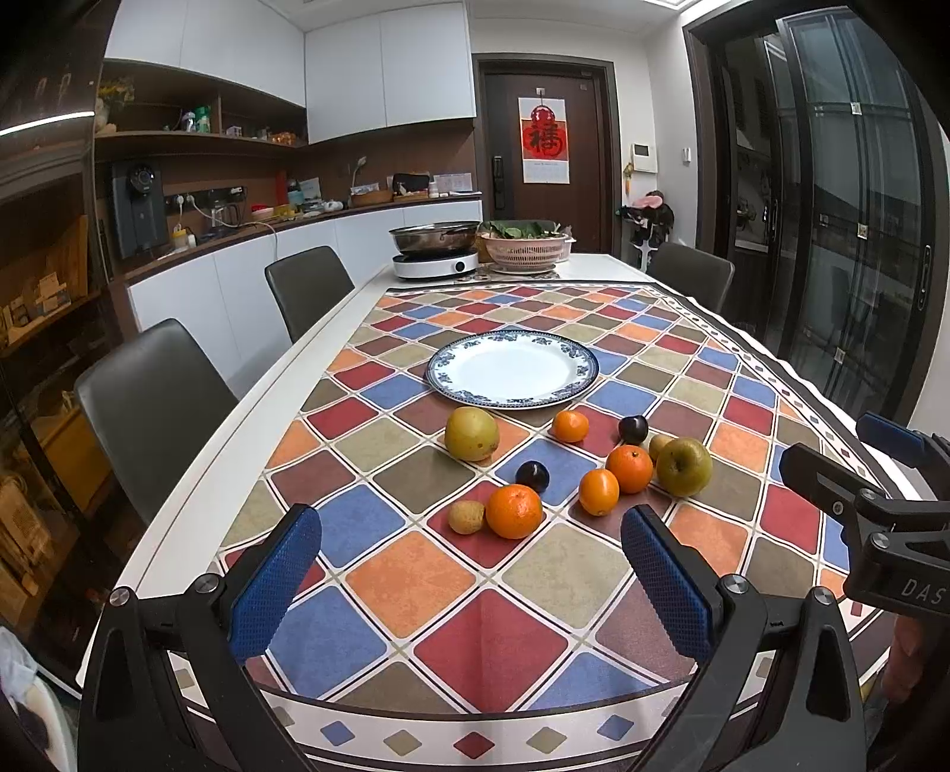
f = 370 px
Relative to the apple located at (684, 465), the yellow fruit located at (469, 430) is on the left in the image.
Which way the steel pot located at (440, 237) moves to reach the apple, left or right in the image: right.
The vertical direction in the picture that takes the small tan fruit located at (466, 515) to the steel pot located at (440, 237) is up.
